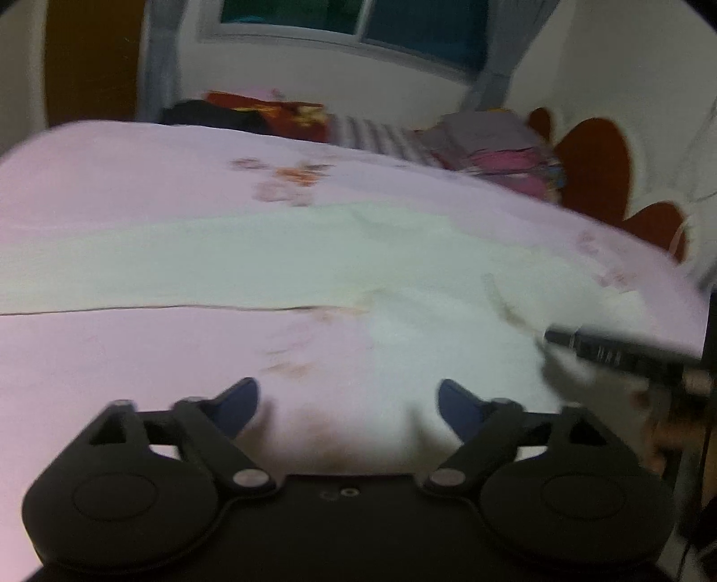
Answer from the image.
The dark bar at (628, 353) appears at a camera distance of 0.178 meters.
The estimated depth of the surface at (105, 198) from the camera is 0.283 meters.
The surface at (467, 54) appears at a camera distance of 1.482 meters.
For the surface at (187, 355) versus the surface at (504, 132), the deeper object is the surface at (504, 132).
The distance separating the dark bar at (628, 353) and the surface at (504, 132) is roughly 1.587 meters.
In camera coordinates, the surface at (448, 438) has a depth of 0.201 meters.
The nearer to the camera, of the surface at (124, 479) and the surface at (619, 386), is the surface at (124, 479).
